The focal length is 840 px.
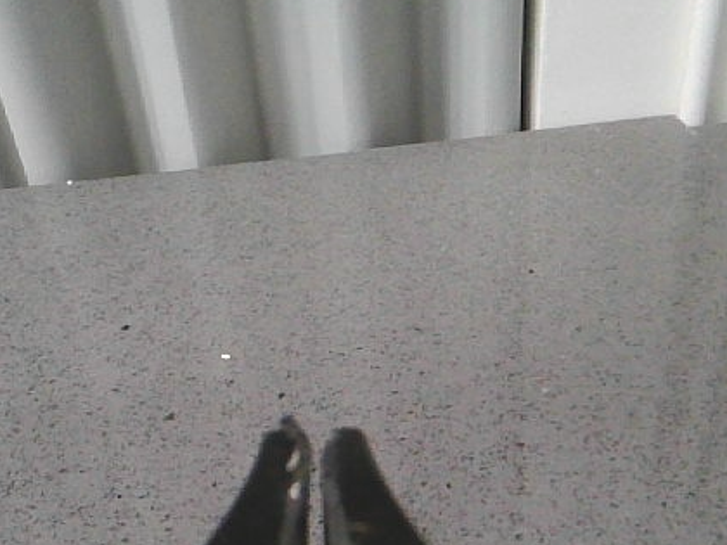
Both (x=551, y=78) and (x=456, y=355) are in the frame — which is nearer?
(x=456, y=355)

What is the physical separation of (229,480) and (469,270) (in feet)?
0.689

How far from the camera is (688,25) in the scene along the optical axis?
65.2cm

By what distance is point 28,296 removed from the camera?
21.49 inches

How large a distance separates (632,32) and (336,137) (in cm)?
23.7

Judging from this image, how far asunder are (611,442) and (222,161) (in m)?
0.411

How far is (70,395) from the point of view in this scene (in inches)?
18.26

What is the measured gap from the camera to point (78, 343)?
0.502 meters

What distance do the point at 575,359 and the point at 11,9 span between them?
1.557ft

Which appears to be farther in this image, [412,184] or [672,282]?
[412,184]

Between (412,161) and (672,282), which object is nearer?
(672,282)

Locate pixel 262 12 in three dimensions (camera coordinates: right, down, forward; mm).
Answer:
(-78, -199, 644)

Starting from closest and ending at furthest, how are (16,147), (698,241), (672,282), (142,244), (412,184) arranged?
(672,282) < (698,241) < (142,244) < (412,184) < (16,147)

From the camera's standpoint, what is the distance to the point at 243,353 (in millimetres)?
483

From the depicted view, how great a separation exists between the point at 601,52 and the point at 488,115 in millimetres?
94

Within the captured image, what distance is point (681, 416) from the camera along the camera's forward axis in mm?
423

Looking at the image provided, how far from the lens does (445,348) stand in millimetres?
475

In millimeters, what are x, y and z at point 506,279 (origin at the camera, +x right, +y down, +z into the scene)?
(87, 4, 526)

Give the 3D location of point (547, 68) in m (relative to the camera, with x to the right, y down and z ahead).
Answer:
(0.142, -0.158, 0.665)

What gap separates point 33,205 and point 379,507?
62.0 centimetres

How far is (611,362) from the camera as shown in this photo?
0.457 metres

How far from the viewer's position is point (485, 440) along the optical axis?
1.368ft

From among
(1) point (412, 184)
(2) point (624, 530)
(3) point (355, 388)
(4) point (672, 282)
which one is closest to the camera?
(2) point (624, 530)
